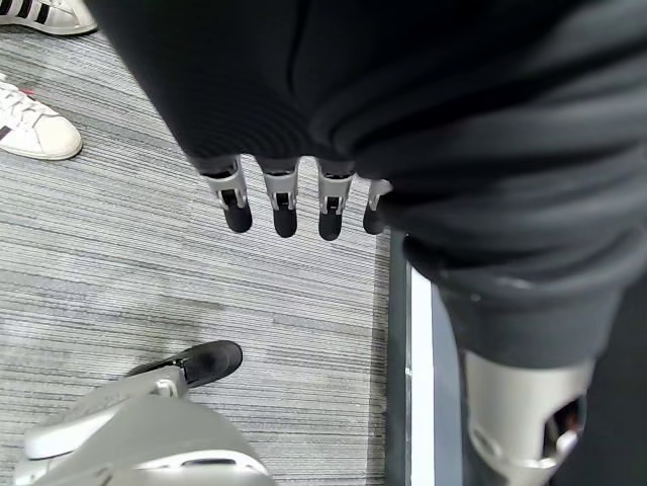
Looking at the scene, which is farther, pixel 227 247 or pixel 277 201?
pixel 227 247

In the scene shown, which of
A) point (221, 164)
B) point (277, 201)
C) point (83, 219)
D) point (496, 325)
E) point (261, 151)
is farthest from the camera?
point (83, 219)

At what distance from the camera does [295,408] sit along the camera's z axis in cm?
61.7

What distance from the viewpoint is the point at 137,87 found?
620 mm

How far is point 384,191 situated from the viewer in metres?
0.094

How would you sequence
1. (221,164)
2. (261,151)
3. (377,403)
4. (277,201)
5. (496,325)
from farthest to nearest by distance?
1. (377,403)
2. (277,201)
3. (221,164)
4. (261,151)
5. (496,325)

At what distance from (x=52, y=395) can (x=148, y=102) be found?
1.761 ft

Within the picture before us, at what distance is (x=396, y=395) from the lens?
608mm

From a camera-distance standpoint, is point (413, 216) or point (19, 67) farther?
point (19, 67)

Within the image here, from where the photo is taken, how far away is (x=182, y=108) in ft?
0.259

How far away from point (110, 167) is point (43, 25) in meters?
0.290

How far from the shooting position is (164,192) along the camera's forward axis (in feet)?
1.961

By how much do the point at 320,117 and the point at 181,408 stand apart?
0.194m

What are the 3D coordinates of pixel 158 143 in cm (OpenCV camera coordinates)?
(-33.3, -22.7, 61.2)

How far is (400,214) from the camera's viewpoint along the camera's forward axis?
0.072 meters

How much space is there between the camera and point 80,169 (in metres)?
0.550

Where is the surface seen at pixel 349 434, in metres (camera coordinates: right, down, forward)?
(0.039, 0.358, 0.652)

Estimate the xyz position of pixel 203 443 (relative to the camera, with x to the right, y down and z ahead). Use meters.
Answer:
(-0.053, 0.077, 0.133)

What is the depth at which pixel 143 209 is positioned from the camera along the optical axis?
0.577 m

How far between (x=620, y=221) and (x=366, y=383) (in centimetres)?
69.5

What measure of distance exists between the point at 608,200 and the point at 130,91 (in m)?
0.776

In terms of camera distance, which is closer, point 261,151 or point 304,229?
point 261,151

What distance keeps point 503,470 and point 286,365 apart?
564mm
